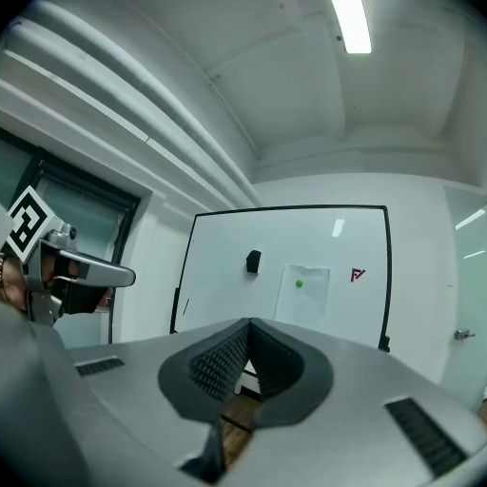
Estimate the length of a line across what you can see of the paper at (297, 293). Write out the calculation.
True span ≈ 21.2 cm
Edge pixels: (280, 290), (327, 299)
Span in pixels = √((327 - 280)² + (299 - 290)²) = 48 px
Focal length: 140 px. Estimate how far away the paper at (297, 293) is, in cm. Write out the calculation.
Depth = focal length × true span / span in pixels = 140 × 21.2 / 48 = 61.8 cm
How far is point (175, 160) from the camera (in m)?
0.944
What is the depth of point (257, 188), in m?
1.911
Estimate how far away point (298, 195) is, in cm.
159.4
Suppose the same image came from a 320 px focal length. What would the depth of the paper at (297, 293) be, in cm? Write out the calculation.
Depth = focal length × true span / span in pixels = 320 × 21.2 / 48 = 141.3 cm
